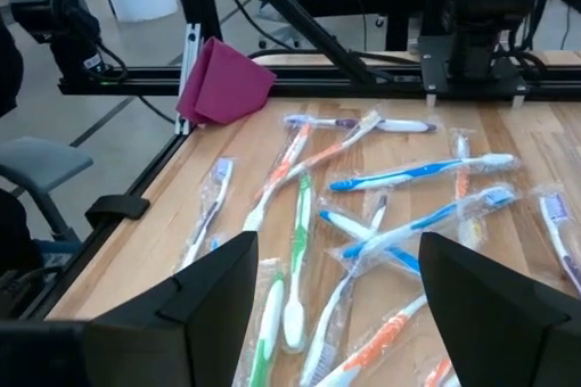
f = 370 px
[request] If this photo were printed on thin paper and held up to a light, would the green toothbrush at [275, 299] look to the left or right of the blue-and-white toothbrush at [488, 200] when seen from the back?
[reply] right
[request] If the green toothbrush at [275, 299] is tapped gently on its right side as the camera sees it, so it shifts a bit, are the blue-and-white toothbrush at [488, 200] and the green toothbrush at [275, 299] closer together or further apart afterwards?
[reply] further apart
